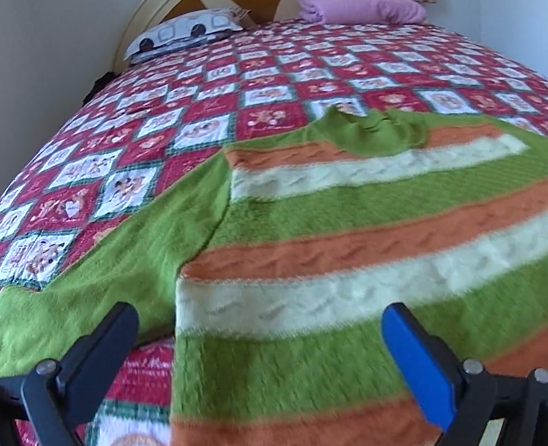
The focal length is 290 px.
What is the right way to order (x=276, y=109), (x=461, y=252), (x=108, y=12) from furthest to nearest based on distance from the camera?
(x=108, y=12) → (x=276, y=109) → (x=461, y=252)

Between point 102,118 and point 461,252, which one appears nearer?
point 461,252

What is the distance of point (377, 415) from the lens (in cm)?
11.8

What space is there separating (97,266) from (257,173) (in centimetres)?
17.5

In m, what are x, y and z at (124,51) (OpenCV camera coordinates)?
(-0.885, -1.038, 1.365)

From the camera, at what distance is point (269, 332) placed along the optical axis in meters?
0.164

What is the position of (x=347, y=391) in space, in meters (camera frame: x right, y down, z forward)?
(0.039, 0.088, 0.131)

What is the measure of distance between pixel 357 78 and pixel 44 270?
1.845 feet

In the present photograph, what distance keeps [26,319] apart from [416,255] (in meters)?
0.315

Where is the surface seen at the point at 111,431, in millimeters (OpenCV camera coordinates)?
(-98, 131, 126)

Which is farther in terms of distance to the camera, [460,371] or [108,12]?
[108,12]

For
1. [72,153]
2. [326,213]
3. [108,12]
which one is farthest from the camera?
[108,12]

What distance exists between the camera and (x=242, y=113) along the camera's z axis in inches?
15.66

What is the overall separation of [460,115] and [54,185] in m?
0.638

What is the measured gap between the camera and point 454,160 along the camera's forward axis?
253 mm

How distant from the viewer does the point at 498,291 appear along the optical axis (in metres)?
0.147

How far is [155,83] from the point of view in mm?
727

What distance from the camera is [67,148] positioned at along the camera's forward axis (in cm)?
49.1

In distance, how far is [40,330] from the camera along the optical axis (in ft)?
0.540

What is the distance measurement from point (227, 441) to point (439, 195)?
0.778ft

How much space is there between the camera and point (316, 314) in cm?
16.9

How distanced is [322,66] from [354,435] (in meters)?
0.630

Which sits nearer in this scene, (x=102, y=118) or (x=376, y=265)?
(x=376, y=265)
